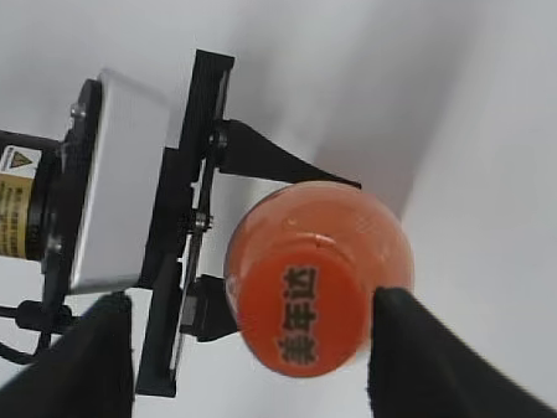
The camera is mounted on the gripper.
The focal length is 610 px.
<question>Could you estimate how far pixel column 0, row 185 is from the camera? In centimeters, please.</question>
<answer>about 24.7 centimeters</answer>
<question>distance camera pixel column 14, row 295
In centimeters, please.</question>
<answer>about 40.5 centimeters</answer>
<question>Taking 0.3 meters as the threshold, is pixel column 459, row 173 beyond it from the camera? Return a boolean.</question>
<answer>true</answer>
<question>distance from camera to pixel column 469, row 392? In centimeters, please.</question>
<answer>about 8.3 centimeters</answer>
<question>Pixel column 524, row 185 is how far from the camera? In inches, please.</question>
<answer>about 13.8 inches</answer>
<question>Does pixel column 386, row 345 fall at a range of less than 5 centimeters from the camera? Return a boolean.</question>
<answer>false</answer>
